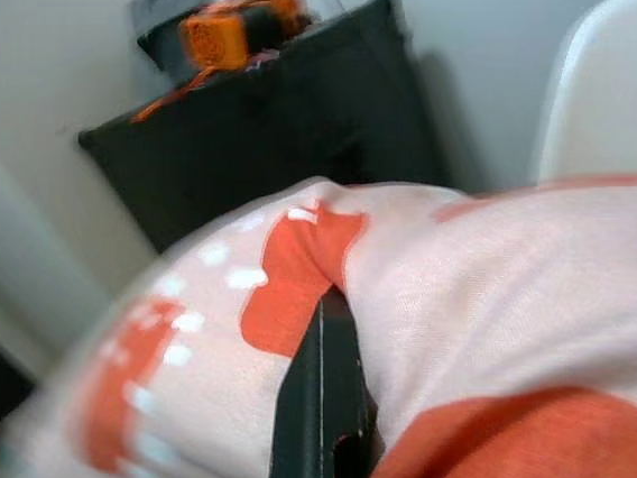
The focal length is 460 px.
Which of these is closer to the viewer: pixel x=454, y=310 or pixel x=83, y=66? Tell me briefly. Pixel x=454, y=310, by the look of it.
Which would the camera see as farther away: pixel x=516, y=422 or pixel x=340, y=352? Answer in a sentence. Pixel x=340, y=352 is further.
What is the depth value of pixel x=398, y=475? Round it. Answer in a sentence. I'd say 7 cm.
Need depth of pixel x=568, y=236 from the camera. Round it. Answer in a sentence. It's about 7 cm away.
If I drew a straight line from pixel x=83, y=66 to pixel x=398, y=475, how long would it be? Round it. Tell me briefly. Close to 100 cm.
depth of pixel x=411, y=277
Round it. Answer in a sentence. The depth is 8 cm.
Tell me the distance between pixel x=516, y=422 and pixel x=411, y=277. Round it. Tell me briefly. roughly 3 cm
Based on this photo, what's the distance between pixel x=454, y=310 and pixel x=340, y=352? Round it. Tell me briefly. Estimated: 2 cm.
